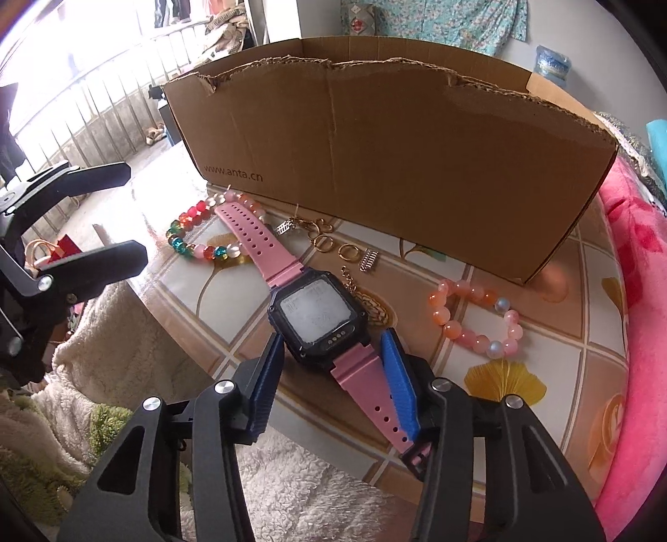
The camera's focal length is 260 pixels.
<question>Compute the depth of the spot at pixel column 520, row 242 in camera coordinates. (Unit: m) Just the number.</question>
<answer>0.120</answer>
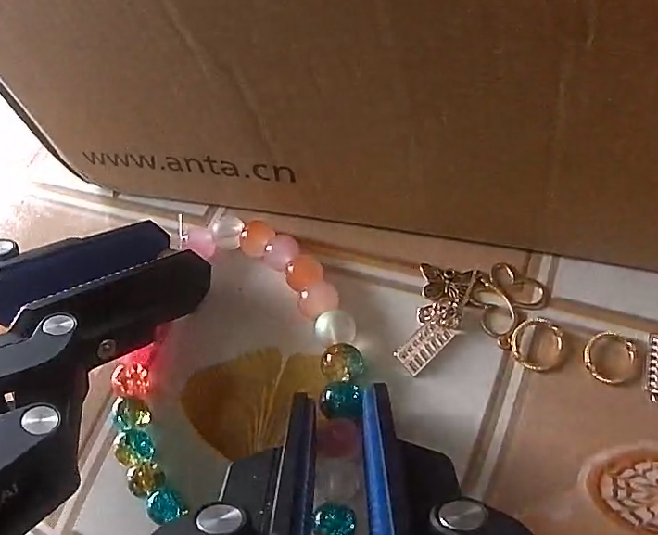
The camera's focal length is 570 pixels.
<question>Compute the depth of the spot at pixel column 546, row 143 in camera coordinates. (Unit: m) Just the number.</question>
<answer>0.106</answer>
